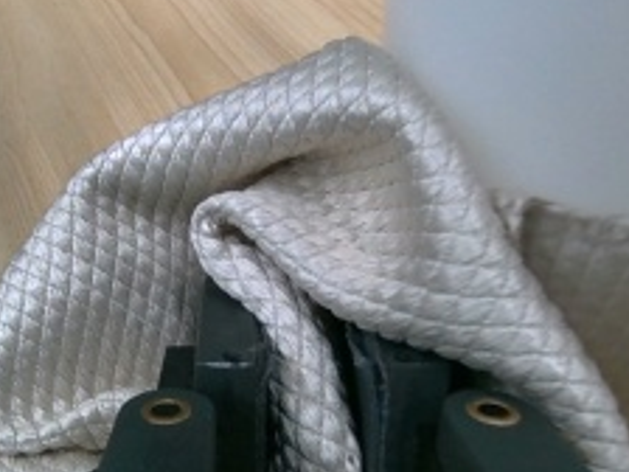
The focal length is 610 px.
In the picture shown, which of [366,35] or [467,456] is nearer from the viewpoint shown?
[467,456]

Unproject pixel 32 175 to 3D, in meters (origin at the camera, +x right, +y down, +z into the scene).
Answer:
(-0.097, -0.021, 0.202)

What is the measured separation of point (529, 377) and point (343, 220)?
0.031 m

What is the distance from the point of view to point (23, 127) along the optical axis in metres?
0.218

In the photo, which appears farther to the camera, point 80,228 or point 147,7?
point 147,7

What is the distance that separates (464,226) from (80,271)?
5.3 cm

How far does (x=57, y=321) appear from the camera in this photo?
0.085 metres

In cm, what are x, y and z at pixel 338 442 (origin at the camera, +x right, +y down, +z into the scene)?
(0.3, 2.6, 7.6)

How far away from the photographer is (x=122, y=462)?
0.058 meters

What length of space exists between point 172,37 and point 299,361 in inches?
7.90

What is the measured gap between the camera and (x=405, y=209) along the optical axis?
0.081 metres

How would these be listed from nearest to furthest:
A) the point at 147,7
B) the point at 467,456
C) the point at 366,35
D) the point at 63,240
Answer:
the point at 467,456 < the point at 63,240 < the point at 366,35 < the point at 147,7

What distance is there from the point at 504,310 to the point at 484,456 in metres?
0.020

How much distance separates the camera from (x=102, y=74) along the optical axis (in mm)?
235

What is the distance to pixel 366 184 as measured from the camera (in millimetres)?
85

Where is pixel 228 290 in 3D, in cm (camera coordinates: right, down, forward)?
(-1.2, 0.8, 8.7)

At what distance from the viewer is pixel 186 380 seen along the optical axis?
0.081 m

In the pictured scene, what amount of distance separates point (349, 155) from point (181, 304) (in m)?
0.035

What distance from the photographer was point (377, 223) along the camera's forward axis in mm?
83

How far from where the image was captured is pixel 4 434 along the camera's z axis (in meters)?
0.085

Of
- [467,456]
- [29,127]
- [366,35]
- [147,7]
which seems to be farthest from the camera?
[147,7]

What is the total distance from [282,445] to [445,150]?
1.72 inches
